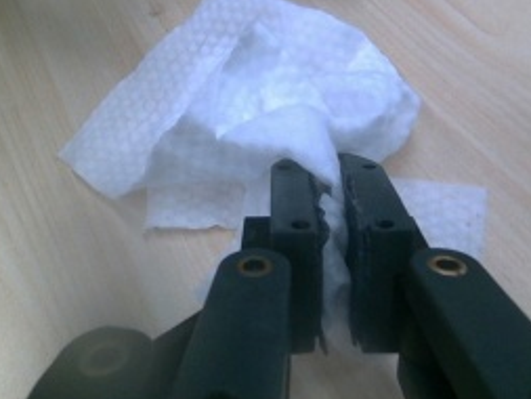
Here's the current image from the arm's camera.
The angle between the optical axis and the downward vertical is 26°.
